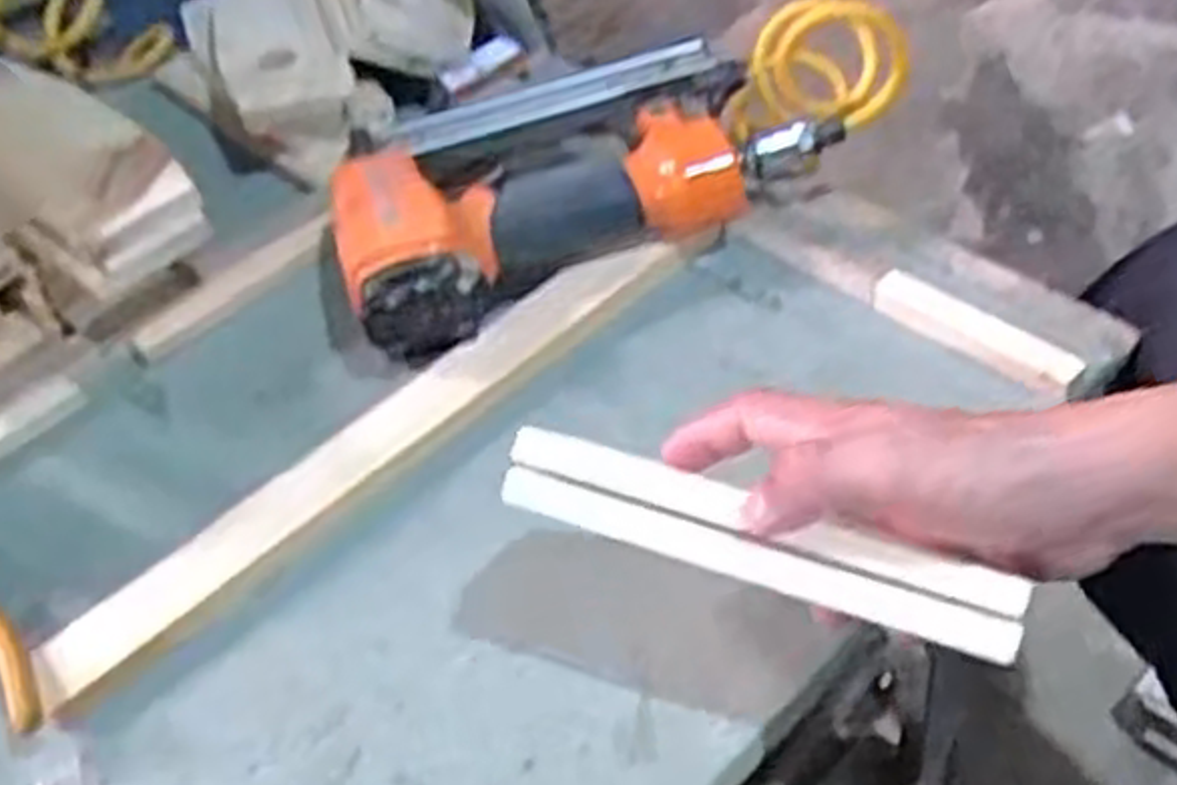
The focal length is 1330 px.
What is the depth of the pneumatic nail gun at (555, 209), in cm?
68.8
